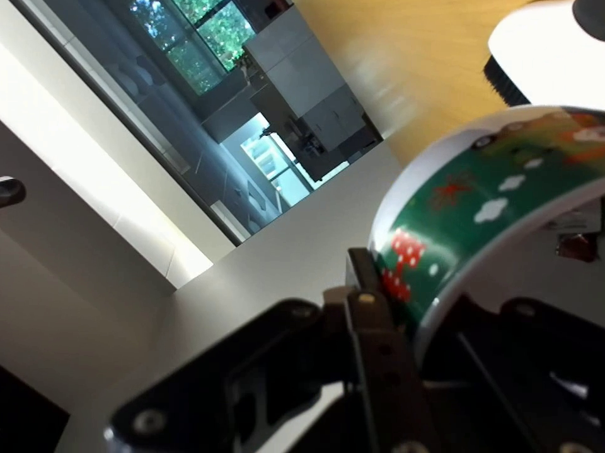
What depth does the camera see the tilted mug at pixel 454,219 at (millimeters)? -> Its depth is about 118mm.
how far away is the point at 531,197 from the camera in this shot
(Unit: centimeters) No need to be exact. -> 10cm or so.
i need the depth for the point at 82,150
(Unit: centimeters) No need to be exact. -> 293cm, roughly.
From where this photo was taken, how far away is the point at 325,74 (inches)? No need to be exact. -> The point at 325,74 sits about 163in away.
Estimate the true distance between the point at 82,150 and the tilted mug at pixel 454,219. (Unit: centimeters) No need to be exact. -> The distance is about 320cm.
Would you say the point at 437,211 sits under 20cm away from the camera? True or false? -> true
